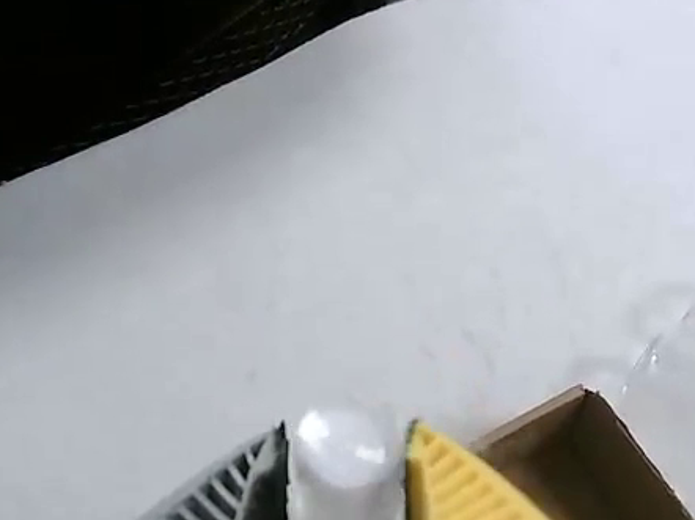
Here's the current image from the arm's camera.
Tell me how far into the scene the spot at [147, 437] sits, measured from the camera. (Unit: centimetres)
33.9 cm
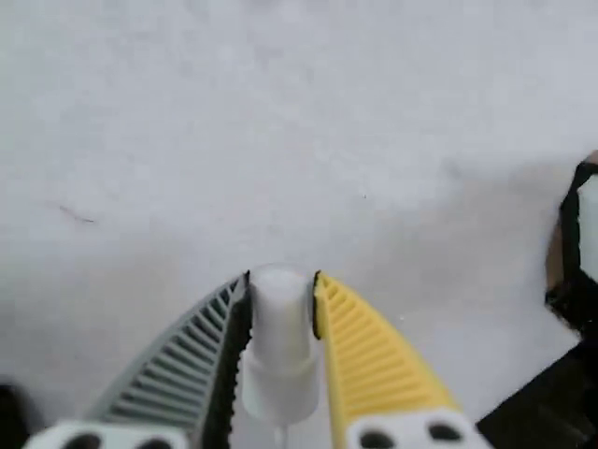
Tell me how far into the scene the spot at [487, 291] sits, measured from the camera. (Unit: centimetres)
22.2 cm
